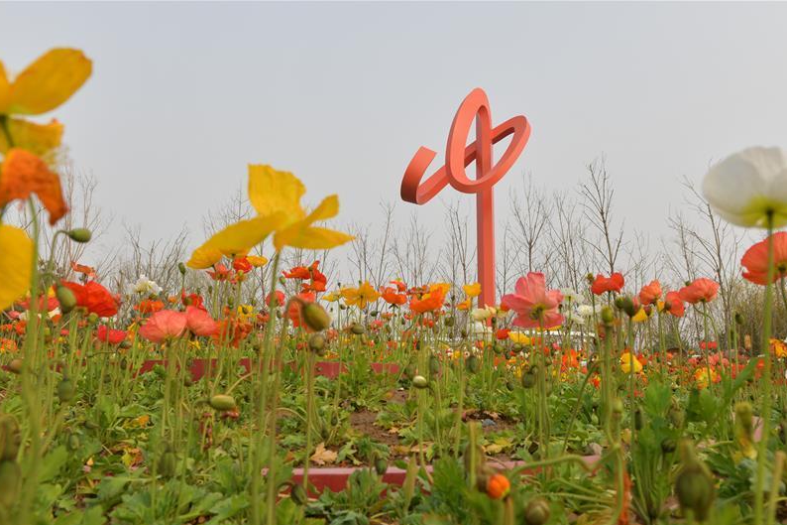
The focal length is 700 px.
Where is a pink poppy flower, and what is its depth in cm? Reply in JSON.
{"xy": [534, 303], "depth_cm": 74.8}
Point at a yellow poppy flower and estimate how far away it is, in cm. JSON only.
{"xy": [274, 220], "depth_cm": 34.4}
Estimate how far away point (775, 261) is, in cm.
53.1
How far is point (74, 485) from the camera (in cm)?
66.8
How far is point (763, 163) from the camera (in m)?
0.380
